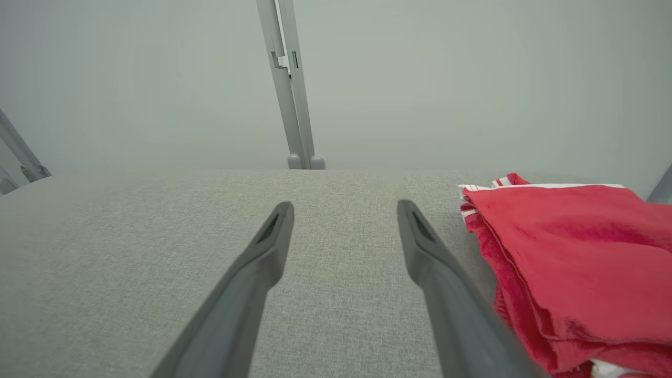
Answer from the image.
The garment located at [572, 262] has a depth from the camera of 6.8 inches.
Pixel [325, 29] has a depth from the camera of 21.6 inches.
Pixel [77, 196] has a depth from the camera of 15.6 inches.
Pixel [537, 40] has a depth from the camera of 19.8 inches.
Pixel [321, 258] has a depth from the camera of 9.8 inches.
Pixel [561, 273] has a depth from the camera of 6.4 inches.
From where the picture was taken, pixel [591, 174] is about 25.2 inches away.
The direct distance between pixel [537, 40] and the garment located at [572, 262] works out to 21.1 inches.
